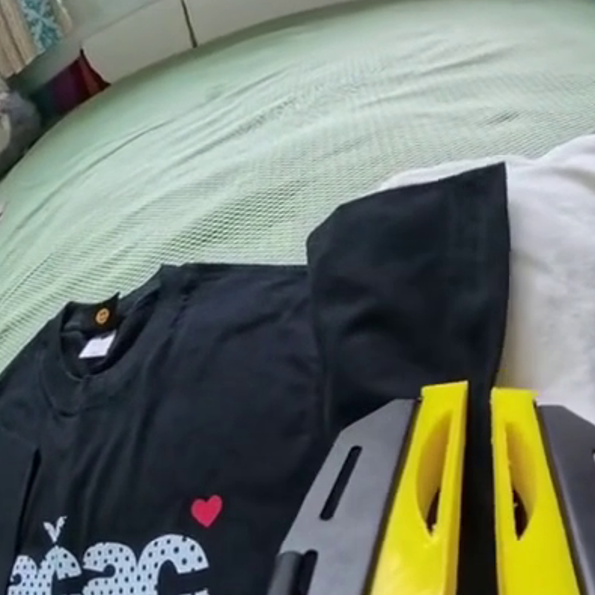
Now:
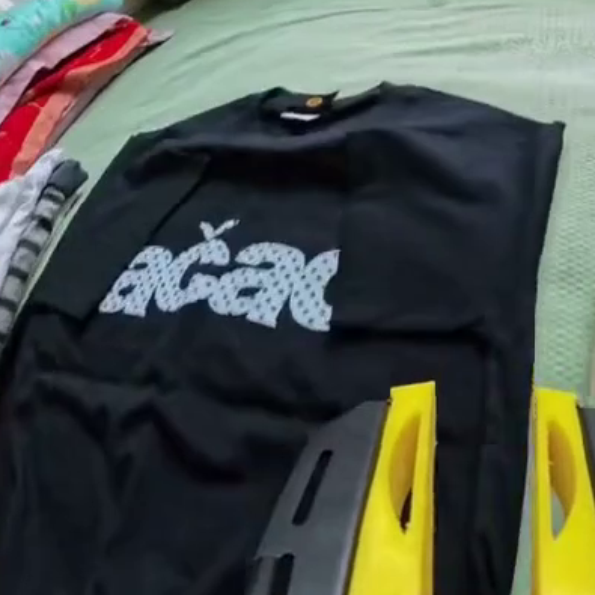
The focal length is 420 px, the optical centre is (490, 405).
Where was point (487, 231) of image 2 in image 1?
[252, 302]
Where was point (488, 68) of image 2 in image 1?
[251, 146]
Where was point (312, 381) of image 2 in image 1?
[146, 490]
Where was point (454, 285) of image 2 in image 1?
[231, 363]
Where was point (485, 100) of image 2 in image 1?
[246, 179]
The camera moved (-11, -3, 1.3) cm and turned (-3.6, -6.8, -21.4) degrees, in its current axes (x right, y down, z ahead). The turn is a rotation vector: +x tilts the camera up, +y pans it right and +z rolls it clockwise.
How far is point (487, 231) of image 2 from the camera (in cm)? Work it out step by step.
Match in image 1: (252, 302)
Lens distortion: too large to triangulate
Depth ≈ 31.1 cm
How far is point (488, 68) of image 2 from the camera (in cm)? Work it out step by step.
Match in image 1: (251, 146)
Lens distortion: too large to triangulate
Depth ≈ 43.3 cm
